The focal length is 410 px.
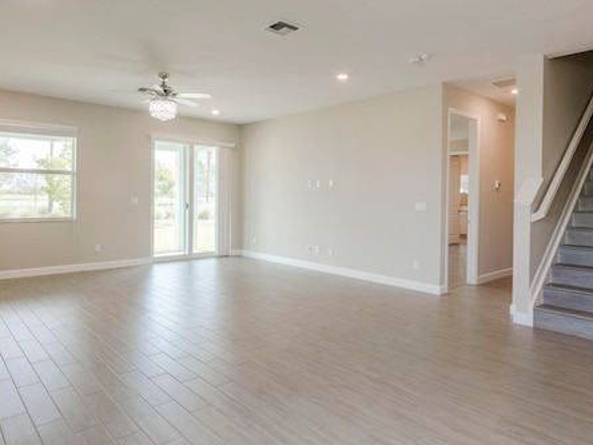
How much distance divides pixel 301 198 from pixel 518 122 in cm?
375

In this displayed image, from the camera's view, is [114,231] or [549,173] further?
[114,231]

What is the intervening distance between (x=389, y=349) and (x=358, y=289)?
7.19 feet

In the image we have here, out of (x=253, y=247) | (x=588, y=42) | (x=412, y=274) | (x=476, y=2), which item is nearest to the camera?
(x=476, y=2)

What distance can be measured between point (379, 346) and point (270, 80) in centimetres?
350

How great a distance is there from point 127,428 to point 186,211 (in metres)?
6.04

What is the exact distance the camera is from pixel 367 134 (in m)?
6.29

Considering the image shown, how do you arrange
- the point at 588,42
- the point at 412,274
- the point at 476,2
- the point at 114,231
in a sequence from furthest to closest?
1. the point at 114,231
2. the point at 412,274
3. the point at 588,42
4. the point at 476,2

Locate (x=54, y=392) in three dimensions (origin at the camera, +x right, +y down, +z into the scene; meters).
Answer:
(-1.57, 1.10, 2.63)

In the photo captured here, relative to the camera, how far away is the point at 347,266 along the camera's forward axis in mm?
6634

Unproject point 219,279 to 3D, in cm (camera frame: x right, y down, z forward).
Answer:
(-117, 87, 622)

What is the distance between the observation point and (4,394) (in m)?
2.58

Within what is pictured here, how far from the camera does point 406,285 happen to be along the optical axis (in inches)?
230

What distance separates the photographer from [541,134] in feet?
14.5

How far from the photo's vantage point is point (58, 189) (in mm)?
6359

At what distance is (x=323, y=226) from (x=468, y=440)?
16.0 feet

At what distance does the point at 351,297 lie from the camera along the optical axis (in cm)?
530

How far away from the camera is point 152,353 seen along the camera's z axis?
10.9 feet

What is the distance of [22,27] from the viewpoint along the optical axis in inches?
139

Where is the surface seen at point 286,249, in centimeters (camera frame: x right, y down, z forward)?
(-20, 50, 781)

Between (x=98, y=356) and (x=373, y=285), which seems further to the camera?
(x=373, y=285)

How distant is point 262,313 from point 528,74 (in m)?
3.83

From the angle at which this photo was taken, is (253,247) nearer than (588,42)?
No
